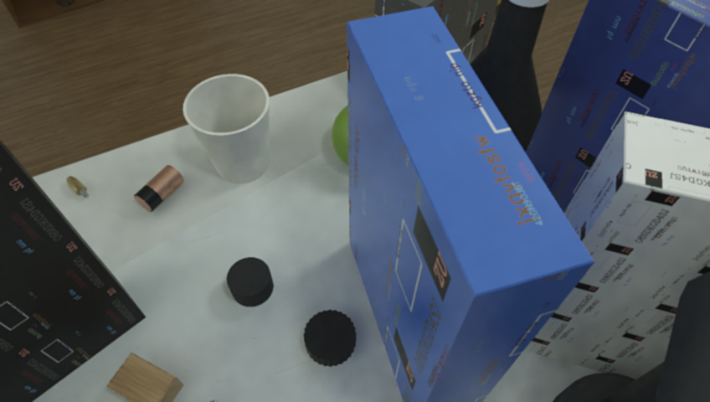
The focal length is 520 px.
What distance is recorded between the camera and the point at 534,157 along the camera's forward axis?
0.51m

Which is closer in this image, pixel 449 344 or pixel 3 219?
pixel 449 344

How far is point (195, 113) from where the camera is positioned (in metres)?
0.56

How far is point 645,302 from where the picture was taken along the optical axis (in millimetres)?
367

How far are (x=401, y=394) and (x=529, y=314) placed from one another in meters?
0.23

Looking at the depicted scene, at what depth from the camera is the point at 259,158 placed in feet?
1.89

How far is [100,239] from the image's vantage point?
558mm

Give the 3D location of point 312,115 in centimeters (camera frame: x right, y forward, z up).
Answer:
(-5.4, 66.3, 10.9)

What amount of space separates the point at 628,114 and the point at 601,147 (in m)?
0.14

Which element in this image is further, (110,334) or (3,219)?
(110,334)

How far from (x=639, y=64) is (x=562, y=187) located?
0.504 feet

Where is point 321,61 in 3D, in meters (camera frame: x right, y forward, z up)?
(-0.119, 1.883, 0.503)

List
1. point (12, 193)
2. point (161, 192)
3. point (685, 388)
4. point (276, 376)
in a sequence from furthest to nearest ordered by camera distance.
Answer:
1. point (161, 192)
2. point (276, 376)
3. point (12, 193)
4. point (685, 388)

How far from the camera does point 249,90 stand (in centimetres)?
57.0

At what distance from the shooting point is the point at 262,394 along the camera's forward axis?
1.533ft

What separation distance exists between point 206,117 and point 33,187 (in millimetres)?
264

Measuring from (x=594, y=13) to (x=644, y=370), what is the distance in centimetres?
30.1

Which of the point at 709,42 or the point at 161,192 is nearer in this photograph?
the point at 709,42

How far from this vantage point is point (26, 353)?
41.8 cm

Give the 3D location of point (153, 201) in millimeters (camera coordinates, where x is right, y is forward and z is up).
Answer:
(-218, 564, 0)

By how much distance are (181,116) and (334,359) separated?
1439mm

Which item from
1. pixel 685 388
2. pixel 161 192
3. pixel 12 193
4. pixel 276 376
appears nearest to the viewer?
pixel 685 388

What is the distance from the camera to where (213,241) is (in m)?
0.56
